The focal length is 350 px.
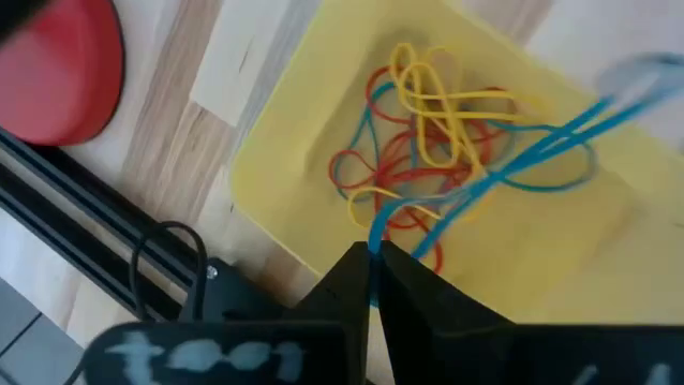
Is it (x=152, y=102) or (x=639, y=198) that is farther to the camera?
(x=152, y=102)

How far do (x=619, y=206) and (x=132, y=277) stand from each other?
1.072 ft

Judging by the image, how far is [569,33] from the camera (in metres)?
0.172

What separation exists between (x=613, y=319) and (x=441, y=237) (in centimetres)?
10.4

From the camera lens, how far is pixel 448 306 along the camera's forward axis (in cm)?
6.5

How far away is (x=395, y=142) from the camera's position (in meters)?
0.210

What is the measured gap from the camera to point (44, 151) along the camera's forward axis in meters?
0.287

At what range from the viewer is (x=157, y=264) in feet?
0.877

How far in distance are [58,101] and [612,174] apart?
0.360m

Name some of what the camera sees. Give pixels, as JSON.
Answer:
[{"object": "limp blue band", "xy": [520, 163]}]

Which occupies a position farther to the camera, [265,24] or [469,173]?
[265,24]

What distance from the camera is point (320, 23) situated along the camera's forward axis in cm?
14.6

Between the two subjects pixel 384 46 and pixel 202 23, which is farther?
pixel 202 23

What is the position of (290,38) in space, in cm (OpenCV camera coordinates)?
(-3.2, -9.6, 21.7)

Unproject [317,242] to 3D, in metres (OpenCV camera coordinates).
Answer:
(-0.017, 0.035, 0.241)

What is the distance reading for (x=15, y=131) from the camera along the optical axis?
0.273 metres

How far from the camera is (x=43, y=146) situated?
0.953 ft

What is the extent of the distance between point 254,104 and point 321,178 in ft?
0.221
